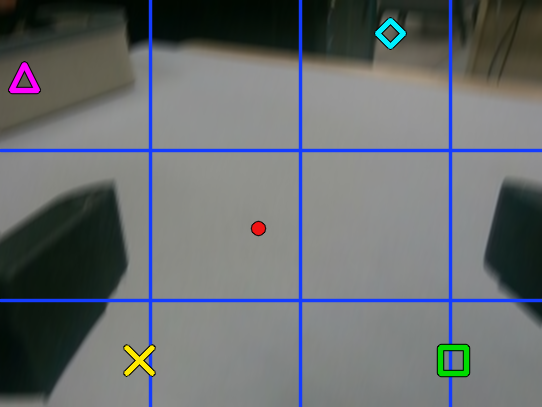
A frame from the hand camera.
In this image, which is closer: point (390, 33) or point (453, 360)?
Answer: Point (453, 360).
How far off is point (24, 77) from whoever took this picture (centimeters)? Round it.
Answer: 39 centimetres.
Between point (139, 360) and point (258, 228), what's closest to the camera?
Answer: Point (139, 360).
